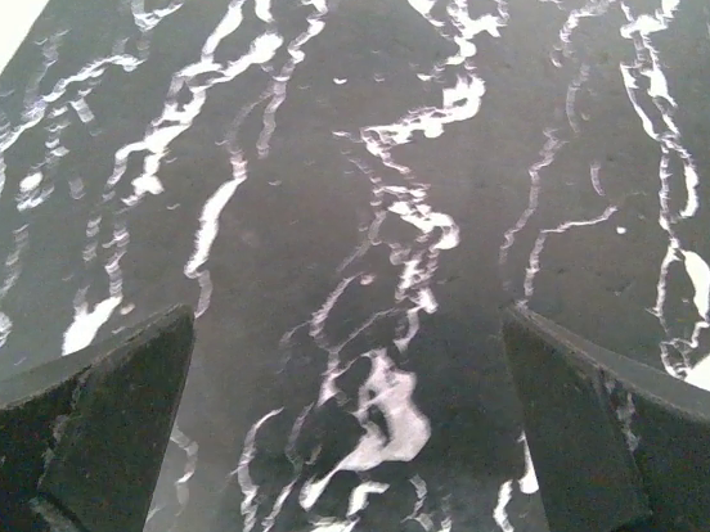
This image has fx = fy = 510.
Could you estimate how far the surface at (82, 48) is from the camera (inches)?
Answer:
It's roughly 10.6 inches from the lens.
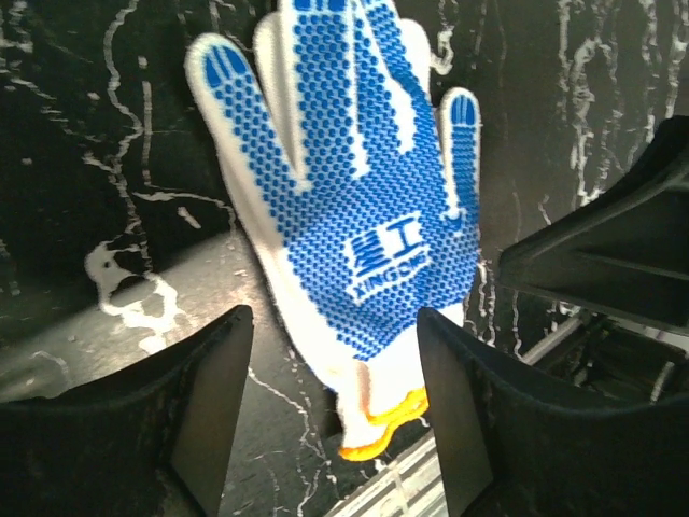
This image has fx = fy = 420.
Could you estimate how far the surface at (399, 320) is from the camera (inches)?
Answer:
It's roughly 8.5 inches from the lens.
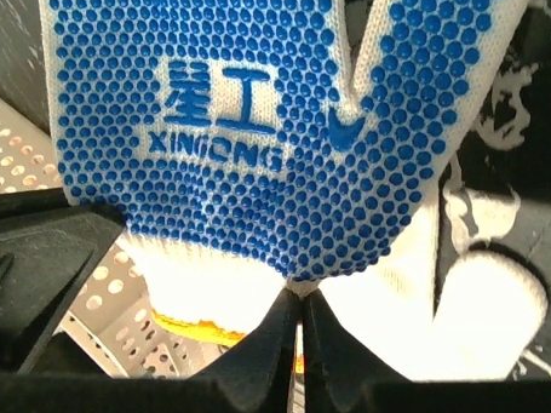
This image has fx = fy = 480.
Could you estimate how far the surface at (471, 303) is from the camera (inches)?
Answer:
It's roughly 6.0 inches from the lens.
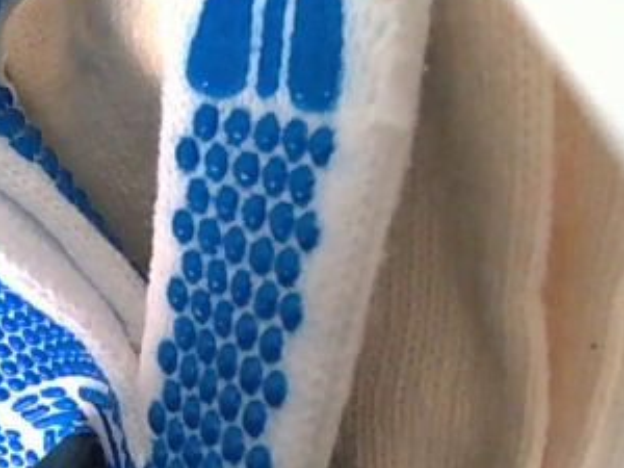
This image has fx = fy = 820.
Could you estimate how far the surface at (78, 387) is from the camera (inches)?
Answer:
It's roughly 4.9 inches from the lens.
